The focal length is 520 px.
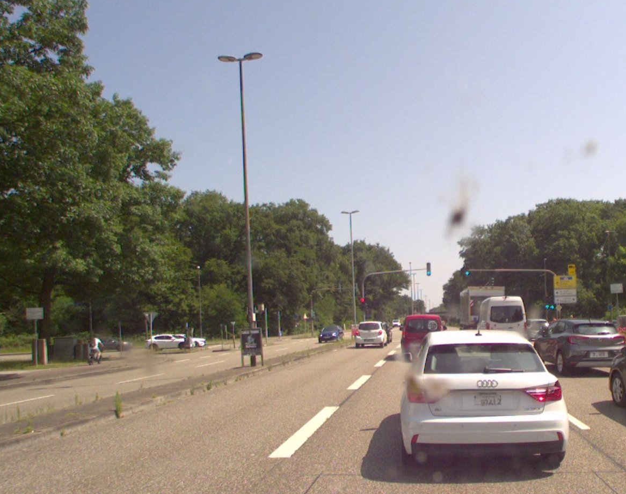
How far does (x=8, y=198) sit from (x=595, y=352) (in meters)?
24.5

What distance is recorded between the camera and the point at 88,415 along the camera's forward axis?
28.5 ft

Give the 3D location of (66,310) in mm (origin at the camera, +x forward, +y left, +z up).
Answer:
(83728, 33973, -9742)

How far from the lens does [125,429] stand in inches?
316

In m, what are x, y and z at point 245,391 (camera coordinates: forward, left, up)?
(11.89, 1.41, -3.22)

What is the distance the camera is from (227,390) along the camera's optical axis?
1220 centimetres

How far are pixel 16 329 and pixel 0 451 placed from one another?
271 ft

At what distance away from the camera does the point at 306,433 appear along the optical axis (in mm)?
7053

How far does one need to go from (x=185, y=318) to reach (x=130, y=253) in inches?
1584

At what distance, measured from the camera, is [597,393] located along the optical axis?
9224 millimetres

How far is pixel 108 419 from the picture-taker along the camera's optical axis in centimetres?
885

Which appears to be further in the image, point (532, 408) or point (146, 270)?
point (146, 270)

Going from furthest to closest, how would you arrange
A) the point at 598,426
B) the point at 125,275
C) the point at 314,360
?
the point at 125,275, the point at 314,360, the point at 598,426

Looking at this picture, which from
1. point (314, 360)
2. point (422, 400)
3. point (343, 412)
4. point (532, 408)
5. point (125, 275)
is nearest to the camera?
point (532, 408)

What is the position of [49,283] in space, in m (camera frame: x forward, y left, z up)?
(39.51, 16.92, -2.74)

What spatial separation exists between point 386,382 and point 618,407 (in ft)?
19.4

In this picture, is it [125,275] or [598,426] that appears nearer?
[598,426]

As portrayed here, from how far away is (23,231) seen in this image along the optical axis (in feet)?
70.5

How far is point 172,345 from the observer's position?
55.4 m

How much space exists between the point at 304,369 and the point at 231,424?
926cm

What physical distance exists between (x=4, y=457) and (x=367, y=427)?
4.34 metres

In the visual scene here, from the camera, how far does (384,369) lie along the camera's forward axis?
15.9 m

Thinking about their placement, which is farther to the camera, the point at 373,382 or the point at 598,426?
the point at 373,382
